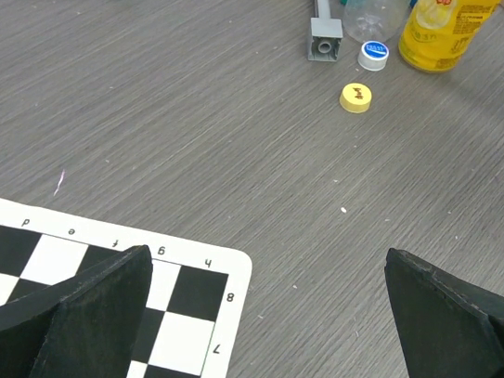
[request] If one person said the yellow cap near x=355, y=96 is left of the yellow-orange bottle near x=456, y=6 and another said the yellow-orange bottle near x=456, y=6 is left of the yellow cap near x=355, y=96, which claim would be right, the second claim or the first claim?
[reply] the first claim
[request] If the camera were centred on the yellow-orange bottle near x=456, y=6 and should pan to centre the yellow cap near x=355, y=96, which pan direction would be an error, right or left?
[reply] right
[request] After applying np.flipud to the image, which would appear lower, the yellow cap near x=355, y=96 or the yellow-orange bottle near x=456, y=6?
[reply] the yellow-orange bottle
